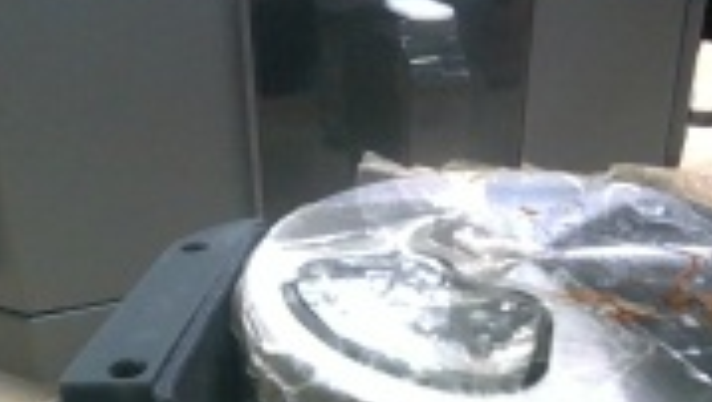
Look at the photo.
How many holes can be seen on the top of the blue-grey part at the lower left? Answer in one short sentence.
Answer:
Two holes can be seen.
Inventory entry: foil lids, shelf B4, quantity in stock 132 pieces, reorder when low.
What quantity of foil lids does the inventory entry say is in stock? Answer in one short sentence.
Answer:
The entry says 132 pieces are in stock.
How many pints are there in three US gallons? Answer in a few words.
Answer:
24 pints
How far does the spot at (x=534, y=392) lie from the point of view of this shot?
Answer:
Around 6.6 centimetres.
Let me know the depth of the point at (x=292, y=65).
Answer:
Around 25.2 centimetres.
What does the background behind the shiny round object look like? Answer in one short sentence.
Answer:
It has plain grey panels with a dark, glossy panel between them.
What distance separates the point at (x=459, y=400) from the camera?
Answer:
Around 6.5 centimetres.
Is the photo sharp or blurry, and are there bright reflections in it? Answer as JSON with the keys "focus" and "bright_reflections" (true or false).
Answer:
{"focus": "blurry", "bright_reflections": true}
